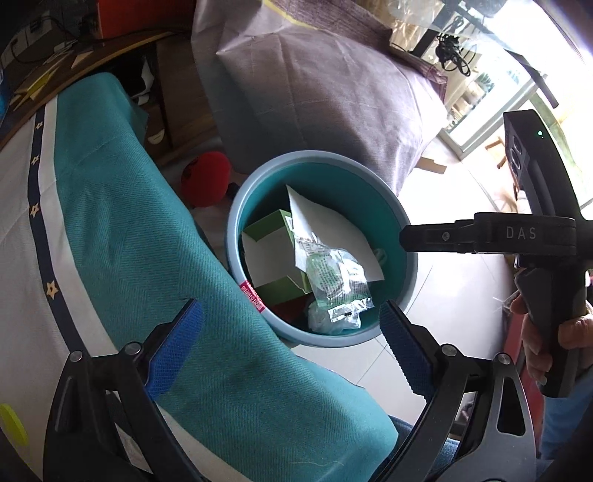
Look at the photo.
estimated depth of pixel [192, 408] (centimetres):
11
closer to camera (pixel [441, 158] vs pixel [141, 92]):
pixel [141, 92]
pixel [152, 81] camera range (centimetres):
33
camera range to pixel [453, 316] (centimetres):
77
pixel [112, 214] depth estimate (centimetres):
14
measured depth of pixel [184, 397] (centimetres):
11
